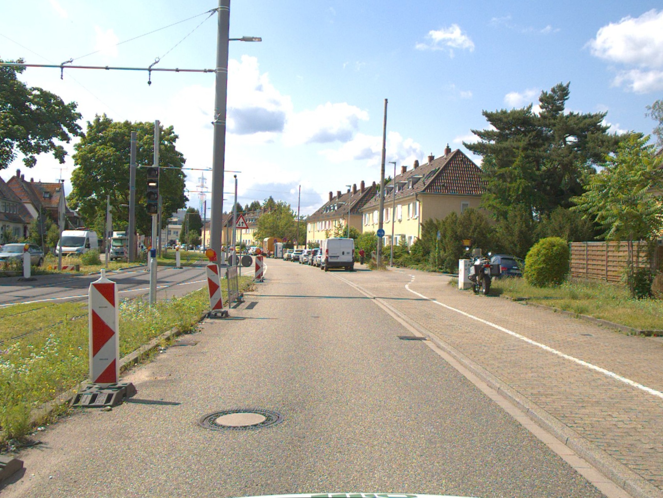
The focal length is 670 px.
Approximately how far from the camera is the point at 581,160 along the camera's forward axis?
51.3 meters

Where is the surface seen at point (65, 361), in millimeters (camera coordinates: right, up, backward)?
(-3274, -1319, -8237)

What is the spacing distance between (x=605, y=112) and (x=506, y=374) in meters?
51.6

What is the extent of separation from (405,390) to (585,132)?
178 feet

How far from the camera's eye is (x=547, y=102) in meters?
56.6

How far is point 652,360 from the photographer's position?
959 centimetres

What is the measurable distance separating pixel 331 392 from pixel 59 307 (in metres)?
12.5

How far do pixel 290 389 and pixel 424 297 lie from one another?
14802 mm

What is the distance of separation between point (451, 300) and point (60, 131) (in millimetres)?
22181

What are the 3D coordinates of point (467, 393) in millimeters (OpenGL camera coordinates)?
(1490, -1512, -7364)

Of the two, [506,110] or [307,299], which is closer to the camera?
[307,299]

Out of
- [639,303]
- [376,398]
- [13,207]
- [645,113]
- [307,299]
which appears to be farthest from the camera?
[13,207]

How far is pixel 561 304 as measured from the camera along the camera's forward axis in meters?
16.6

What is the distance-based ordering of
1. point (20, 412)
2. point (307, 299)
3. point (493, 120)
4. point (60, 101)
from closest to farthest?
point (20, 412), point (307, 299), point (60, 101), point (493, 120)

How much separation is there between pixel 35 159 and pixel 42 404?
102 ft

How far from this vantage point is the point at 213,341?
11.3 meters

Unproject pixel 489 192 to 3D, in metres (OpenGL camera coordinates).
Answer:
(13.01, 4.42, -55.23)

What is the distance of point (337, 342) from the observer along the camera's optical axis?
36.4 ft

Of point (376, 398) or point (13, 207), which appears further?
point (13, 207)

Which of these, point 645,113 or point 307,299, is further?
point 645,113

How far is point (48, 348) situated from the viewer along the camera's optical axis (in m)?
9.95

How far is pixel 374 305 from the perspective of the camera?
60.9 ft

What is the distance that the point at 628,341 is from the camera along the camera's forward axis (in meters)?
11.5
